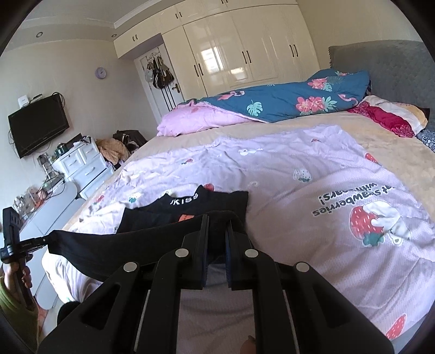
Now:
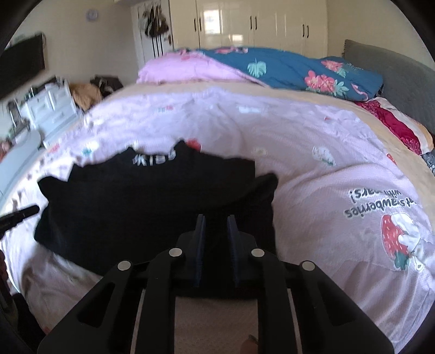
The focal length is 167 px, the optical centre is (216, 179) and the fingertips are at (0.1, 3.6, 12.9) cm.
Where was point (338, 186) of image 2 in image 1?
[310, 194]
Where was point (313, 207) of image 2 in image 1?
[287, 214]
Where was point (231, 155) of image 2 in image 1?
[233, 190]
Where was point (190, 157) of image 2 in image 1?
[207, 195]
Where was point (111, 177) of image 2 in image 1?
[156, 214]
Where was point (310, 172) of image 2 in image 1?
[288, 190]
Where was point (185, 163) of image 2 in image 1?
[204, 199]
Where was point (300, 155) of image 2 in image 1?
[283, 179]
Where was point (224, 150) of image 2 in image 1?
[229, 188]
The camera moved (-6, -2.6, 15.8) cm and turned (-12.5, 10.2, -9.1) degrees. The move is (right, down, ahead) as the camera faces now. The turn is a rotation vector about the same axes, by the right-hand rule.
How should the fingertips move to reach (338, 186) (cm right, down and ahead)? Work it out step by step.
In image 1: (310, 194)
Lens distortion: too large to triangulate
Estimated depth ≈ 24.0 cm
Right of the camera ≈ 22.0 cm
Down from the camera ≈ 1.3 cm
Offset = (right, down, depth) - fingertips = (22.0, 1.3, 24.0) - (0.1, 3.6, 12.9) = (21.9, -2.3, 11.1) cm
Would the fingertips close on that exact spot? no
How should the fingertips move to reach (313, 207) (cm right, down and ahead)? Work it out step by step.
In image 1: (287, 214)
Lens distortion: too large to triangulate
Estimated depth ≈ 22.0 cm
Right of the camera ≈ 14.7 cm
Down from the camera ≈ 4.2 cm
Offset = (right, down, depth) - fingertips = (14.7, 4.2, 22.0) - (0.1, 3.6, 12.9) = (14.6, 0.6, 9.1) cm
Would the fingertips close on that exact spot? no
